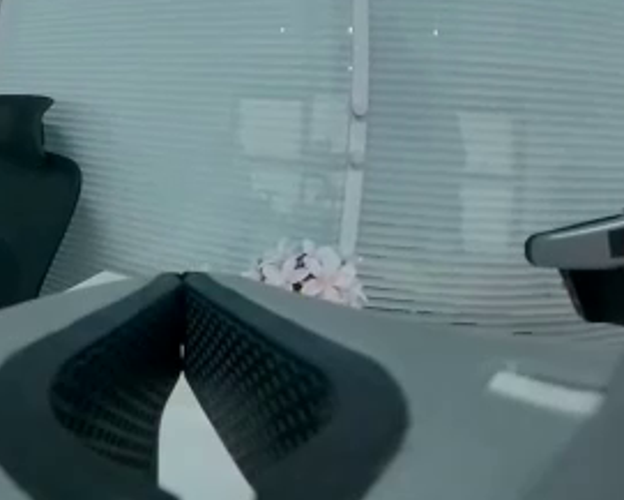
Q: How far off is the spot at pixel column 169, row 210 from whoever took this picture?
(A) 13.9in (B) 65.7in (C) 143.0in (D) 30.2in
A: (D) 30.2in
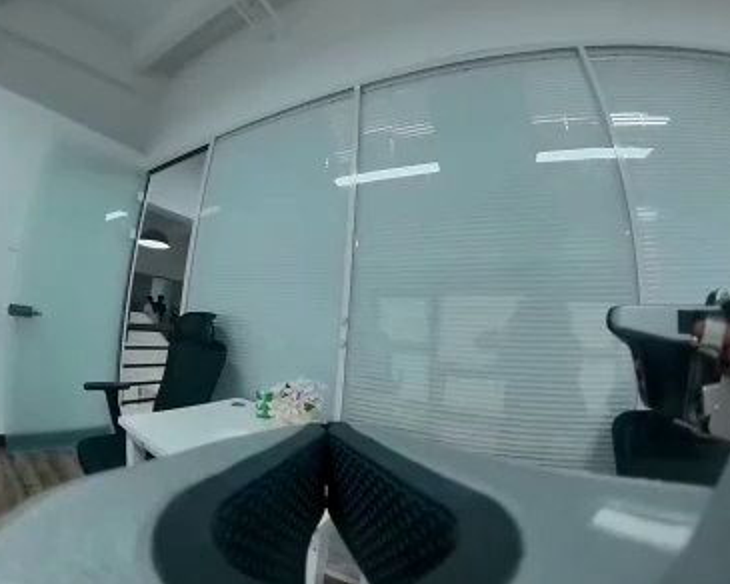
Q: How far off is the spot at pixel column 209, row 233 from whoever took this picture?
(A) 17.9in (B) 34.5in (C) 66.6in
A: (C) 66.6in
